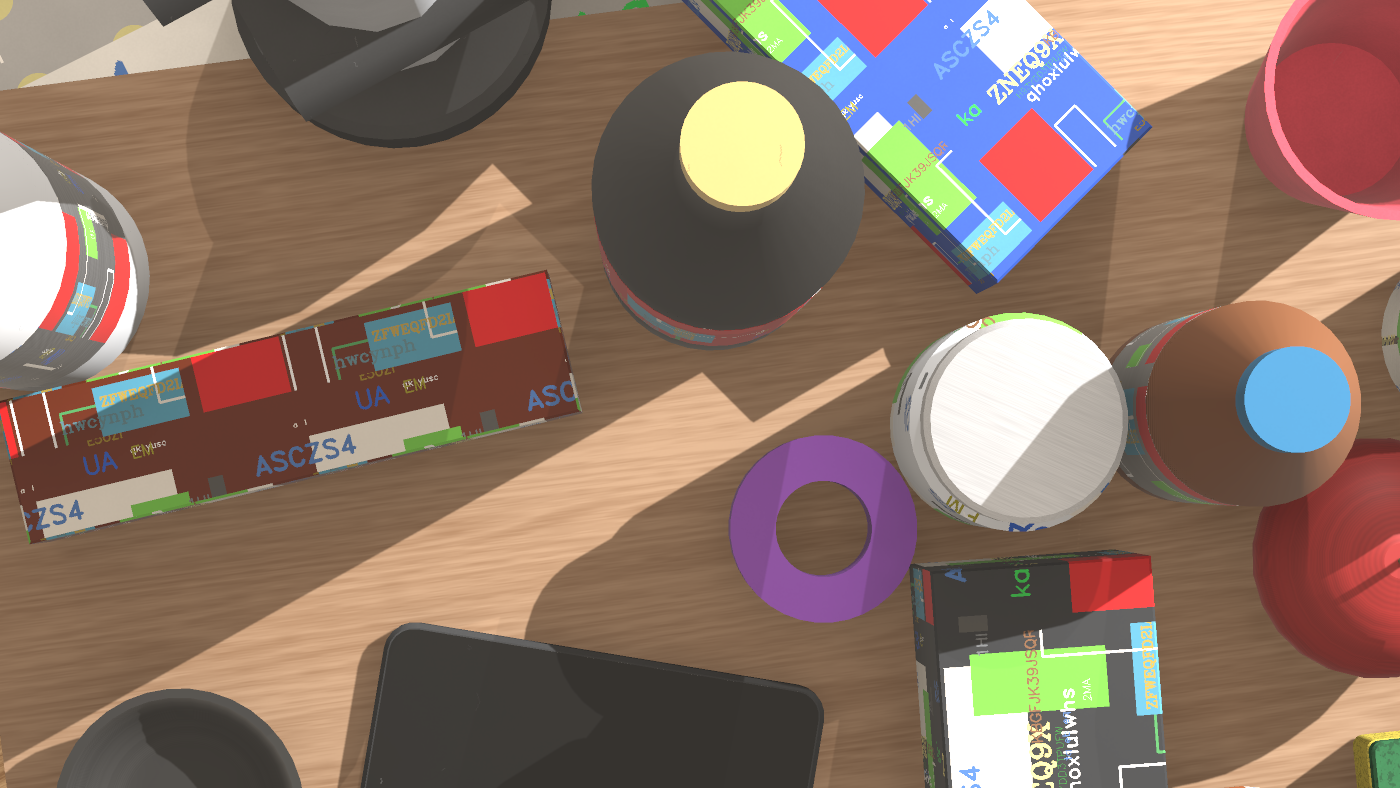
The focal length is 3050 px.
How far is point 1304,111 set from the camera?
40.66 inches

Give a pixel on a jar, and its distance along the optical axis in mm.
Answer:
[1010,423], 933 mm

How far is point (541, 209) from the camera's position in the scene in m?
1.031

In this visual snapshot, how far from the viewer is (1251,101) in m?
1.004

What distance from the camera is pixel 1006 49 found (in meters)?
0.973

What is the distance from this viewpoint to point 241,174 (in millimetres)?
1029

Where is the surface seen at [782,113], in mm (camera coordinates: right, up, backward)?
(20, 67, -731)

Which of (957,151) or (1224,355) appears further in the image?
(957,151)

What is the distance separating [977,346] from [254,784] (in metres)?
0.288

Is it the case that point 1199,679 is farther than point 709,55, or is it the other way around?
point 1199,679

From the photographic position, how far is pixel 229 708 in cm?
100.0

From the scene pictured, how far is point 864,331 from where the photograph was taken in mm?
1032

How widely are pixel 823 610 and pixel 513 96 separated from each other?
202 mm

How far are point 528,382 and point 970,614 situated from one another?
6.41 inches

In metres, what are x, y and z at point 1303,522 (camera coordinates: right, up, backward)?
(0.193, -0.041, -0.973)

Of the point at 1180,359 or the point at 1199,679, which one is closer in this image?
the point at 1180,359

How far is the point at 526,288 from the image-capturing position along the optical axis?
0.994m

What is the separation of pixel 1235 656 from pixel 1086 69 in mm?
209
